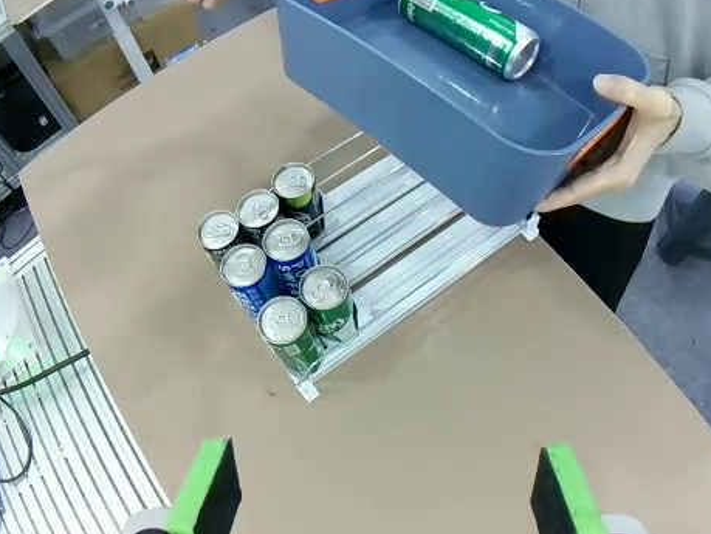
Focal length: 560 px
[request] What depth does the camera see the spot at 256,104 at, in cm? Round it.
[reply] 88 centimetres.
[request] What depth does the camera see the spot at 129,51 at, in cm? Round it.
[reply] 177 centimetres.
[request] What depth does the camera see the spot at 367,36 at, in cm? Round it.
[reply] 54 centimetres.
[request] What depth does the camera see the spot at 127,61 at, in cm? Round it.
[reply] 187 centimetres.
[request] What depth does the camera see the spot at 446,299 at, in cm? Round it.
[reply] 70 centimetres.
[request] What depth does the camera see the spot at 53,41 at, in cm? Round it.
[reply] 167 centimetres.
